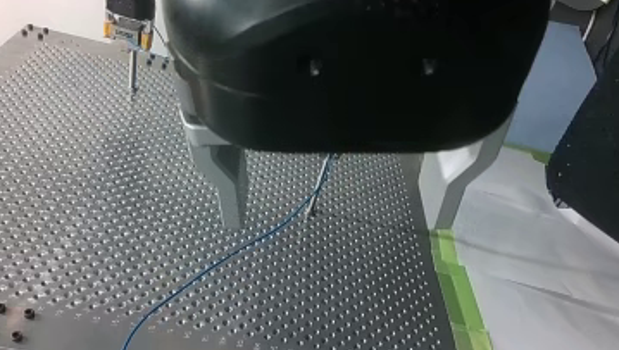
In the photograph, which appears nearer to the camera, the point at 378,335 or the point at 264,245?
the point at 378,335

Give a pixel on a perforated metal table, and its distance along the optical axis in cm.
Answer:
(54, 190), 70.5 cm

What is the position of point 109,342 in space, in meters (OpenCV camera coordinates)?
(-0.213, 0.178, 0.546)

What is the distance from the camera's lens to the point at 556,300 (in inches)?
31.58

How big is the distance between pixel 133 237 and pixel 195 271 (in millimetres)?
96

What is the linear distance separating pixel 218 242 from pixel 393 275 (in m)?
0.253

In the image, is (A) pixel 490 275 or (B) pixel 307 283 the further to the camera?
(A) pixel 490 275

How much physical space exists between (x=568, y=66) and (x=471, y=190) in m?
0.645

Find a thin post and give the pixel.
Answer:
(319, 178)

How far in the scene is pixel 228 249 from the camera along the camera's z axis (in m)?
0.703

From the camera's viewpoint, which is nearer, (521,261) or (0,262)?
(0,262)

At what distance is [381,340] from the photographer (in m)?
0.645

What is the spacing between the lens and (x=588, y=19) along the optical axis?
1.491 m

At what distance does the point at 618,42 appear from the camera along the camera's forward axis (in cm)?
138.1

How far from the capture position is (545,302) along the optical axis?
79.2cm

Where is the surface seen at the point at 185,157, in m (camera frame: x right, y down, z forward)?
(-0.200, -0.028, 0.841)

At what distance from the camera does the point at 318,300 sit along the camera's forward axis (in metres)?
0.668

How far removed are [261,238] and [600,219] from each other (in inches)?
27.31

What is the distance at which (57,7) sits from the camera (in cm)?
149.7
